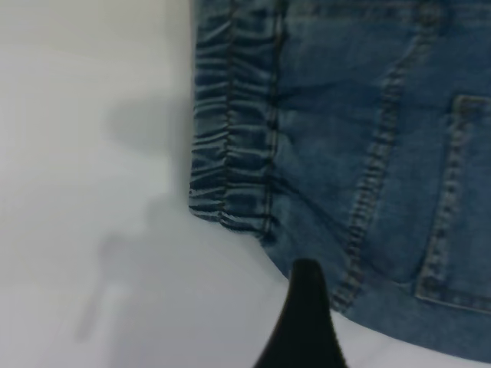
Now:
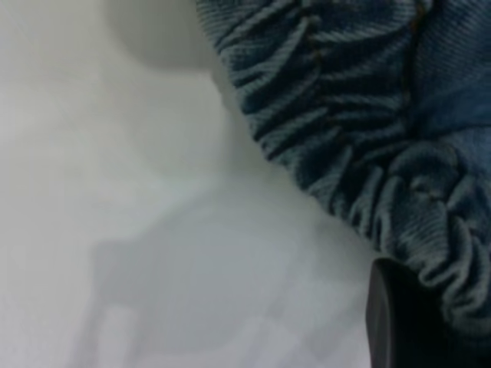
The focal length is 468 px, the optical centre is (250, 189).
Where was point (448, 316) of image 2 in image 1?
on the gripper
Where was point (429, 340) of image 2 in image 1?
on the gripper
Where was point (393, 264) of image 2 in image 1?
on the gripper
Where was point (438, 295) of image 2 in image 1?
on the gripper
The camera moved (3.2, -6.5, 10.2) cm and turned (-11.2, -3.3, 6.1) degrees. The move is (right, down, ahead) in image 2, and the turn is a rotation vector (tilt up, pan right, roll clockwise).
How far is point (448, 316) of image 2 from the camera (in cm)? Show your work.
Match in image 1: it moves with the camera, so can't triangulate
Estimated depth ≈ 10.8 cm
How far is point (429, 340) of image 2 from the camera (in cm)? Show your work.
Match in image 1: it moves with the camera, so can't triangulate
Estimated depth ≈ 8.9 cm
